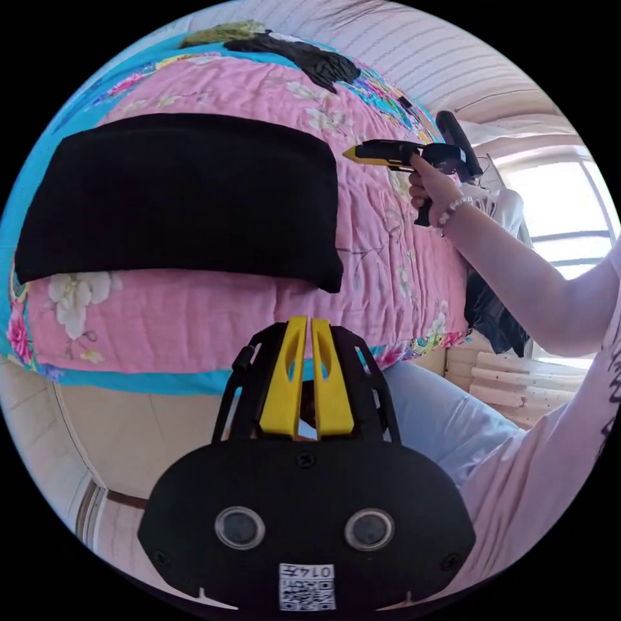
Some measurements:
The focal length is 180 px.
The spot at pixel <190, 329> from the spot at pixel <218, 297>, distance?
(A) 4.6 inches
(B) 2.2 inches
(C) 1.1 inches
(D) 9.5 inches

B

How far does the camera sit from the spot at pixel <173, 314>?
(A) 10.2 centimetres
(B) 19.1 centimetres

B

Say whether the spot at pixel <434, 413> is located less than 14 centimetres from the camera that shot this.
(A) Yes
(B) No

B

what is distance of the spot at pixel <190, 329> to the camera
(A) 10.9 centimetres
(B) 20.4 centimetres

B

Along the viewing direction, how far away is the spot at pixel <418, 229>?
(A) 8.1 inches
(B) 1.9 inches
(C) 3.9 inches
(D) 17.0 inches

D

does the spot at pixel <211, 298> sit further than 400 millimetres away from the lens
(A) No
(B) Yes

A

